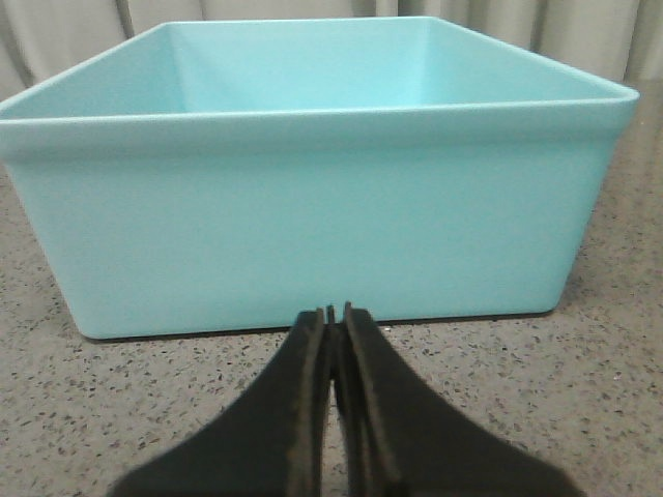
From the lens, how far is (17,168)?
17.8 centimetres

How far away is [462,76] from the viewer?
372 mm

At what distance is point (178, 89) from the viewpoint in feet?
1.483

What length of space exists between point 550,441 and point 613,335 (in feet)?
0.239

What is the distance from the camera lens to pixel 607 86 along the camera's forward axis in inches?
8.09

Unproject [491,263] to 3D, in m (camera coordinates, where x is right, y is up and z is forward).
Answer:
(0.068, -0.016, 0.217)

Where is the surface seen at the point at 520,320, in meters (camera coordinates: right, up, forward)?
(0.087, -0.044, 0.235)

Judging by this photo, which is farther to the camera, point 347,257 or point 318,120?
point 347,257

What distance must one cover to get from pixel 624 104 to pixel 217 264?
0.539 ft

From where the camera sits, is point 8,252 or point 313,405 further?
point 8,252

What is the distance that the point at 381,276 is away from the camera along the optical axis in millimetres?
217

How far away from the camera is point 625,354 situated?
215mm

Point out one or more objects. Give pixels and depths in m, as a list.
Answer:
- blue box (312, 207): 0.196 m

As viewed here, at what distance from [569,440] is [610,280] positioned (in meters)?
0.115

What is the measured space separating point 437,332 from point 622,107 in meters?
0.116

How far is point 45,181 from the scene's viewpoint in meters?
0.182

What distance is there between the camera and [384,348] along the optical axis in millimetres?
99

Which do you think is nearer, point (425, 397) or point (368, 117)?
point (425, 397)
